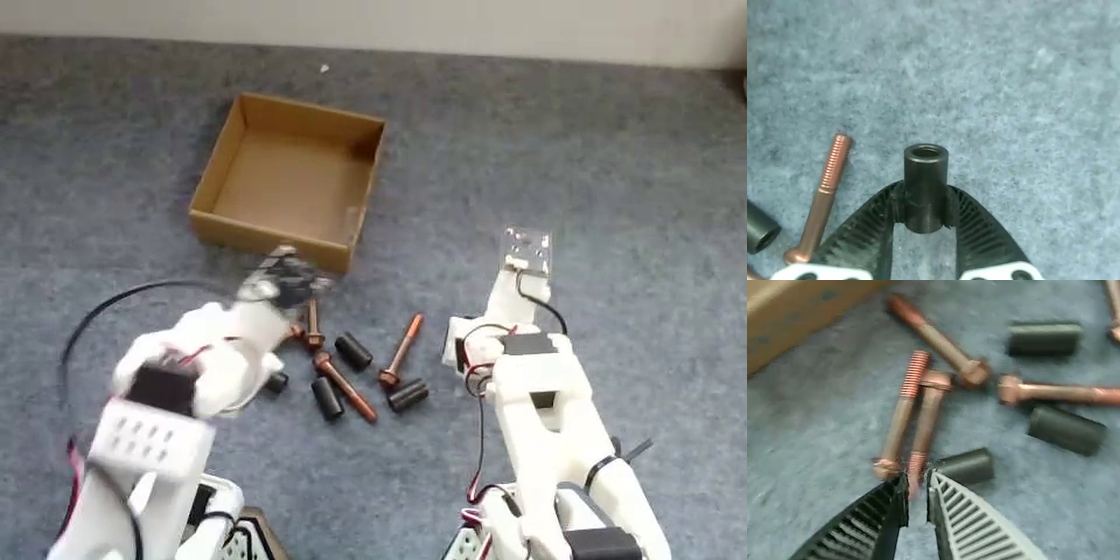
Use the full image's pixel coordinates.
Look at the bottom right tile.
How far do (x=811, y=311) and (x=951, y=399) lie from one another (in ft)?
0.29

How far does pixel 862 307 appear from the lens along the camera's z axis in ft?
0.68

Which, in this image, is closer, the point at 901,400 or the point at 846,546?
the point at 846,546

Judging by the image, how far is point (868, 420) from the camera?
0.20 metres

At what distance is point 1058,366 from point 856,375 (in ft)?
0.38

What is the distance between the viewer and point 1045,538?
0.18 metres

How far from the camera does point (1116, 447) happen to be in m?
0.17

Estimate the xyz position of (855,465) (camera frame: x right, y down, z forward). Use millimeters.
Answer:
(-47, 28, 206)

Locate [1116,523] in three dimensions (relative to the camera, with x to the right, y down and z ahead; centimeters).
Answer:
(9.3, 5.2, 17.4)

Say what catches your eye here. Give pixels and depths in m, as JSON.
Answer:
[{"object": "bolt", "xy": [924, 423], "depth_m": 0.186}]

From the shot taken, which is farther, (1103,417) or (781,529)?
(781,529)

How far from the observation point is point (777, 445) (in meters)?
0.22

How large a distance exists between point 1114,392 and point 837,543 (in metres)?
0.14

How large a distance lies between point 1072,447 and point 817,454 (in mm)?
147

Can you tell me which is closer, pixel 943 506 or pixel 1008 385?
pixel 943 506

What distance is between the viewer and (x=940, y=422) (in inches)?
7.65

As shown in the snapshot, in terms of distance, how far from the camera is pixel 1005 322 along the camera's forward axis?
0.612 feet

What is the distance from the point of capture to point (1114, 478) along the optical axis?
17.4 centimetres
